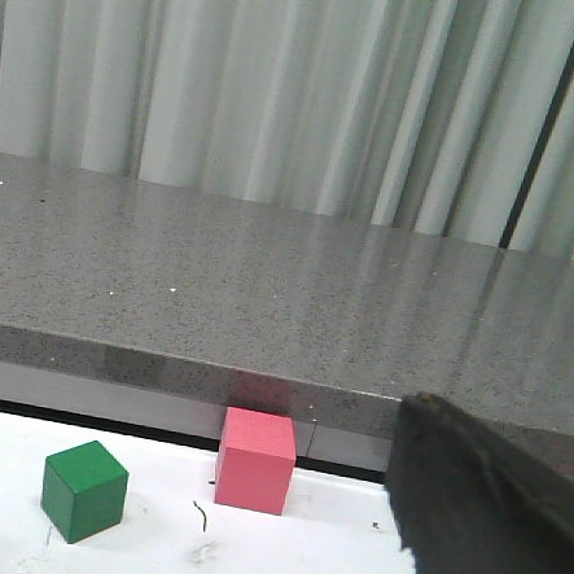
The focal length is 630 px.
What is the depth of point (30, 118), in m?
1.177
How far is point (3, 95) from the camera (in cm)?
115.9
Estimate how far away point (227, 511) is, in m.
0.542
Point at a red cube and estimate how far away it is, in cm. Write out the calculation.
Location: (255, 459)
Edge pixels: (248, 508), (264, 413)
Apparent size = √((264 − 248)² + (508 − 413)²) = 96 px
Real size ≈ 8.2 cm
Depth = focal length × real size / apparent size = 630 × 8.2 / 96 = 53.8 cm
